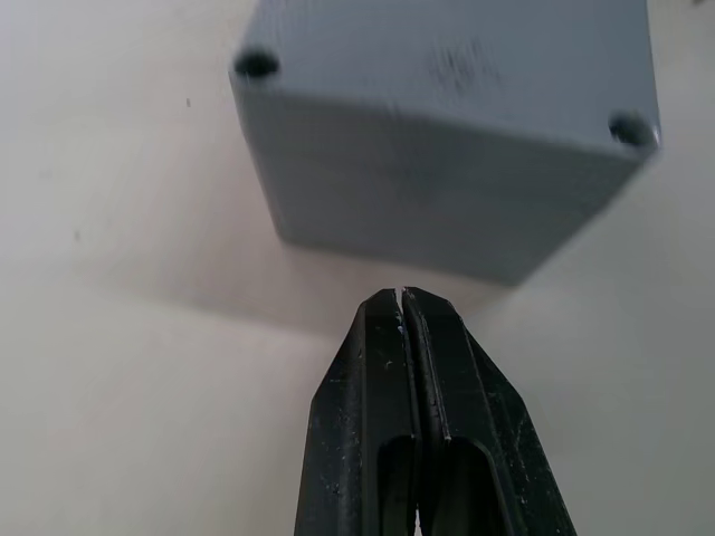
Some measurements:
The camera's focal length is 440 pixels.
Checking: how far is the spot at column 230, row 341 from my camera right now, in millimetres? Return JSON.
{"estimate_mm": 113}
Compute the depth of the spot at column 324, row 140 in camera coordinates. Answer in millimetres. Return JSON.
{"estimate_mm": 81}
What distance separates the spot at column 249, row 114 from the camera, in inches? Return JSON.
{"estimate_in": 3.1}
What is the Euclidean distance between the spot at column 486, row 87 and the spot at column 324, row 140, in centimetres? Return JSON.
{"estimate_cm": 3.0}
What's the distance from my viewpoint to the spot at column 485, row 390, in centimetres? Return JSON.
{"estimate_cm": 6.4}
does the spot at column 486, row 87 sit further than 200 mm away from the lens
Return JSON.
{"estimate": false}
